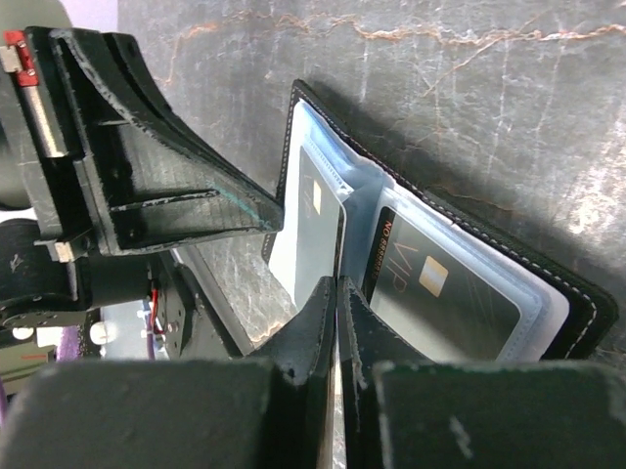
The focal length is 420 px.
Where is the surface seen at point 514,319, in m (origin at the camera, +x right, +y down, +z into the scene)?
(0.054, 0.023, 0.109)

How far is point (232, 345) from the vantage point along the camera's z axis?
320mm

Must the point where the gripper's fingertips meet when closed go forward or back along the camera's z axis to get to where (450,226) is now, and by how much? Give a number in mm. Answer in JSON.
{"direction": "back", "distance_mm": 25}

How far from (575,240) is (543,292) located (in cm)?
1.8

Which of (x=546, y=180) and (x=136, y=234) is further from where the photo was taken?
(x=136, y=234)

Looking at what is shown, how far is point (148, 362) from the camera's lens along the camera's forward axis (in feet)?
0.113

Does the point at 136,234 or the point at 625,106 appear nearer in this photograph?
the point at 625,106

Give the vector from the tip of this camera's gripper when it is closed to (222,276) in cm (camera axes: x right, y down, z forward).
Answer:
(-7.4, 1.3, 16.5)

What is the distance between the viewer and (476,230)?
11.9cm

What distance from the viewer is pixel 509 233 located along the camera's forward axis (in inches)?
4.82

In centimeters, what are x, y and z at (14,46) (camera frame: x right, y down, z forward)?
(-11.4, -7.2, 16.8)

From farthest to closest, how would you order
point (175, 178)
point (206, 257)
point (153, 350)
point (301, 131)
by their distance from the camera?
point (153, 350) > point (206, 257) > point (175, 178) > point (301, 131)

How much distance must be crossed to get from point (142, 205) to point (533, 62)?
0.174 meters

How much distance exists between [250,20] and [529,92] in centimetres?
17.8

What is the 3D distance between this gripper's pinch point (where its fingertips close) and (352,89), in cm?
8.3

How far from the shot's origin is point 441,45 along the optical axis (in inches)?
5.37

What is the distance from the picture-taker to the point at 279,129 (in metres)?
0.227

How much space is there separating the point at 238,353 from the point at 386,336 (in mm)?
246

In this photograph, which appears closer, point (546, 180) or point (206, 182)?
point (546, 180)

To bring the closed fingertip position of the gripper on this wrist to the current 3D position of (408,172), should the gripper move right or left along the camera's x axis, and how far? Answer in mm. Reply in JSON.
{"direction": "right", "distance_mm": 26}

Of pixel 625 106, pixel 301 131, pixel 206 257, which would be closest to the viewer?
pixel 625 106

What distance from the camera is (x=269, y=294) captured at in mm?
254

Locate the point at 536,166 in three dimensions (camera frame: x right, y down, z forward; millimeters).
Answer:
(63, -19, 114)

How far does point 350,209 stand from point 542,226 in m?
0.061

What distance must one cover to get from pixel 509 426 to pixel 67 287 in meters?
0.402

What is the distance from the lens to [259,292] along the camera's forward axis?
0.871ft

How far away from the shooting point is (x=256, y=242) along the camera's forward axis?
262 mm
